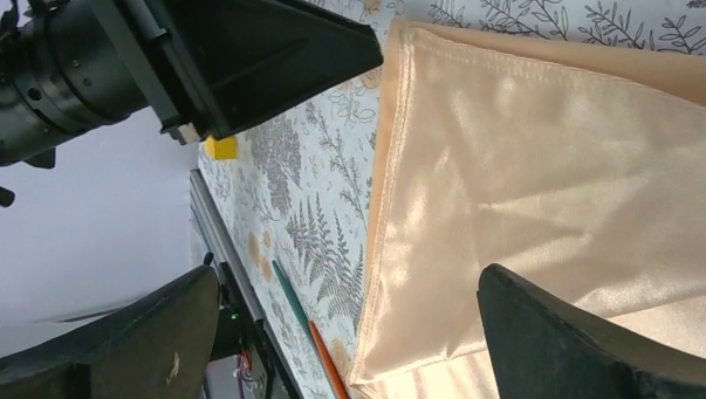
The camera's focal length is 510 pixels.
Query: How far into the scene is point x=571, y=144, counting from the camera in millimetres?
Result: 188 mm
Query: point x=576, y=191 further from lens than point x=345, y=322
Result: no
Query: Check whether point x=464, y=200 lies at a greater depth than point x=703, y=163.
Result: yes
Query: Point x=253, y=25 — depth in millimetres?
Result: 224 mm
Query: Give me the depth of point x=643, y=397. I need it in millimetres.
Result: 64 mm
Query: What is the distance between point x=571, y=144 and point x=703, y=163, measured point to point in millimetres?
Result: 45 mm
